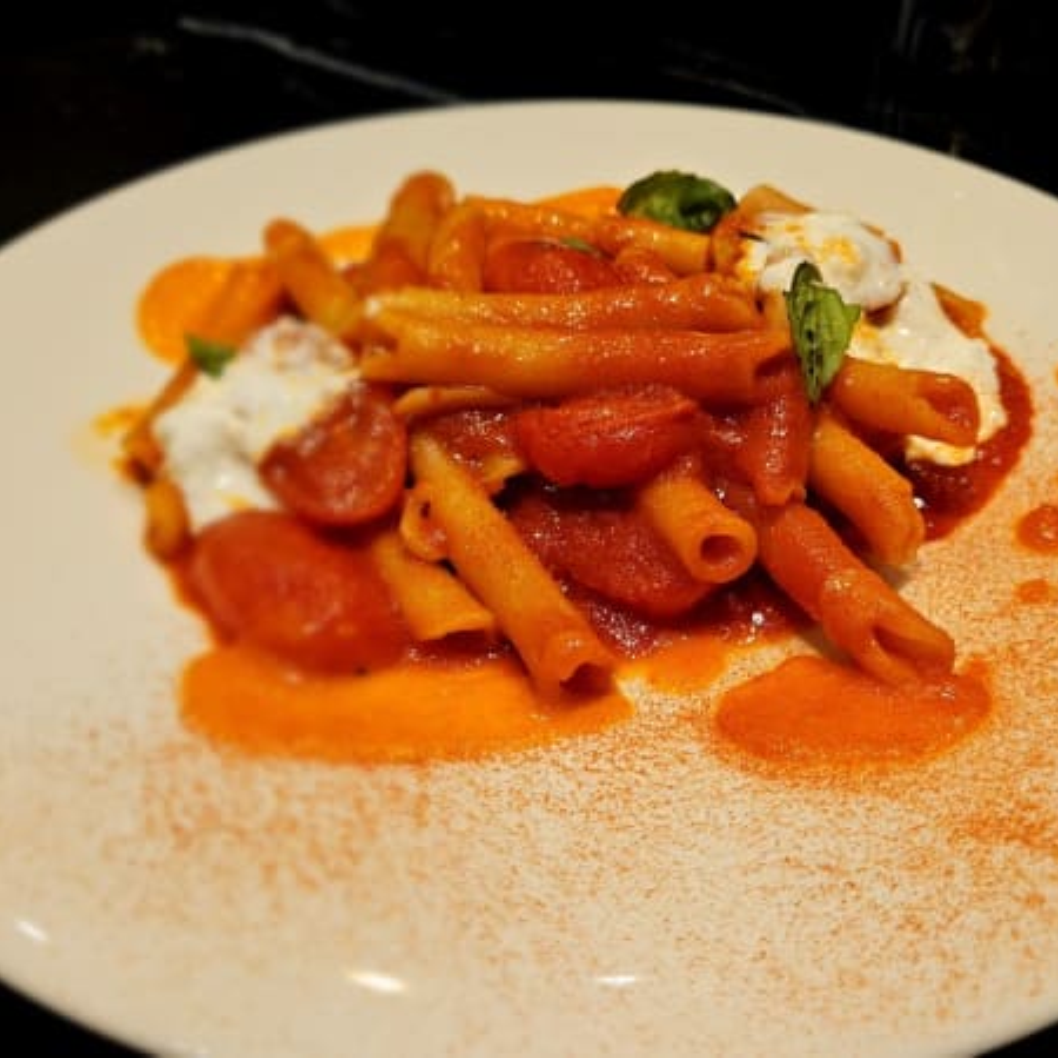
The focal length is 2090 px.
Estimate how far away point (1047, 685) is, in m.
0.33
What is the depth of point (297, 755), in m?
0.32
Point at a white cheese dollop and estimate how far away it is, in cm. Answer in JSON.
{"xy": [875, 292], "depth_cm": 38.4}
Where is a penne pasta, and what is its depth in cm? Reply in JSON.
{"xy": [572, 356], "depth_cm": 36.0}
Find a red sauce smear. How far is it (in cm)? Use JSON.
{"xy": [379, 708], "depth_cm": 33.7}
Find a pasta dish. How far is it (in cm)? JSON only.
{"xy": [567, 473], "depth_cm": 35.7}
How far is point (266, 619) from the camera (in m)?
0.35
